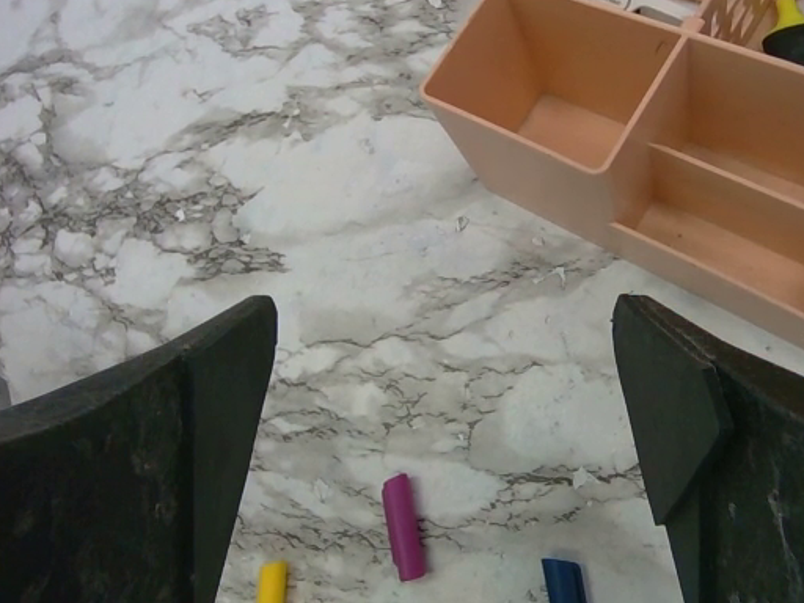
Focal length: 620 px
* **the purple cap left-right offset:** left: 26 mm
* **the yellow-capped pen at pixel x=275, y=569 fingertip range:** 200 mm
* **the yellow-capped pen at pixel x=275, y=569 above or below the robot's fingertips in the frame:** below
